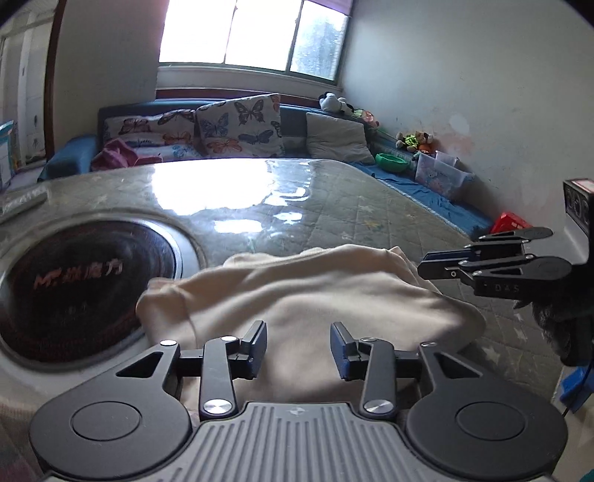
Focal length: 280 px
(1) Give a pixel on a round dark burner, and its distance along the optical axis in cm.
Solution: (81, 289), 19.5 cm
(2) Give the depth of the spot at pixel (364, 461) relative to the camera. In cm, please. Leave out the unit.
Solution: 4.3
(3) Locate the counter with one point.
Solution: (334, 207)
